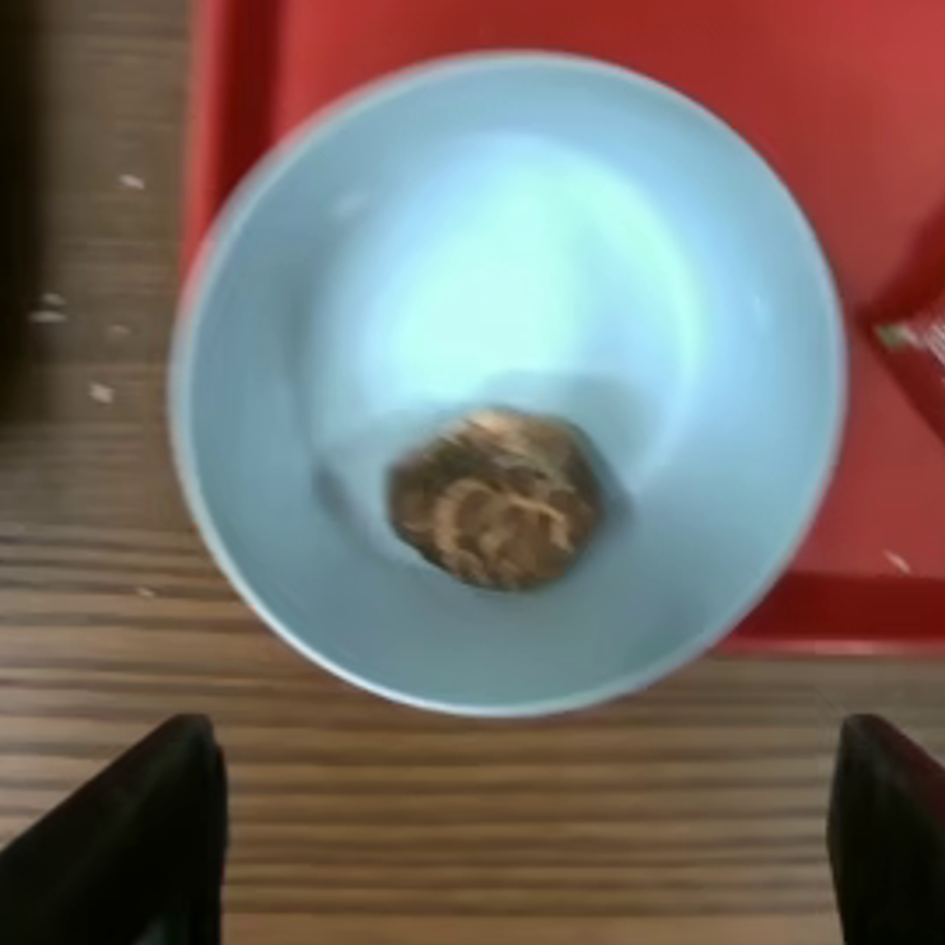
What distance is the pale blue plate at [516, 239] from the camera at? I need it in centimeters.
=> 24 cm
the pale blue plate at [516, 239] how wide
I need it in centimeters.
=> 12 cm
